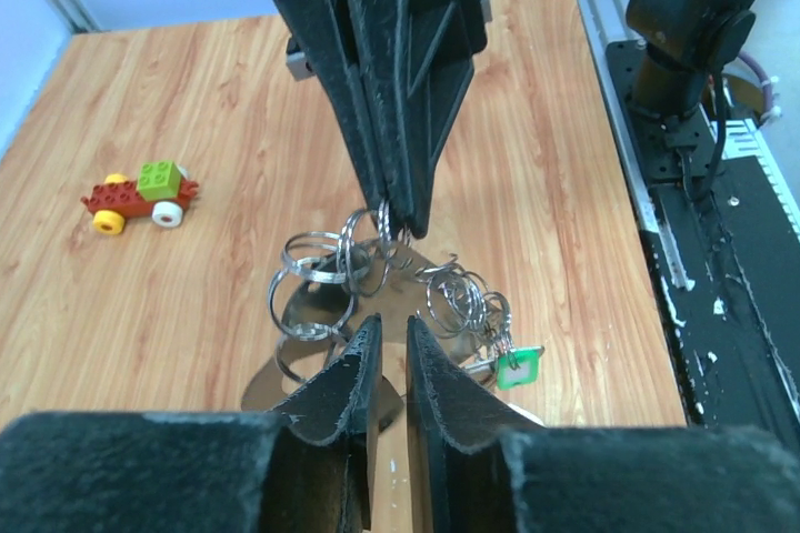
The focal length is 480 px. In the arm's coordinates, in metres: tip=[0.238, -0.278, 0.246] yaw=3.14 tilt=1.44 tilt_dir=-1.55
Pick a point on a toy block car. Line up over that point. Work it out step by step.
Toy block car: pixel (156, 197)
Where the gripper would land: (448, 460)
Offset right in the picture ≈ -0.271 m
Offset up in the picture ≈ 0.242 m
Picture right, in the arm's axes = (cos(yaw), sin(yaw)) = (cos(3.14), sin(3.14)) = (-1.000, 0.002)
Picture up, in the arm's axes = (-sin(yaw), cos(yaw)) = (-0.002, -1.000)
Move = offset right × picture right + offset up × picture up = -0.271 × (-1.000, 0.002) + 0.242 × (-0.002, -1.000) = (0.271, -0.243) m
Target = tip + move = (0.238, -0.278) + (0.271, -0.243) = (0.509, -0.521) m
Distance to move = √(0.271² + (-0.243)²) = 0.364 m
Lined up to begin with (within 0.02 m)? 0.364 ≥ 0.02, so no
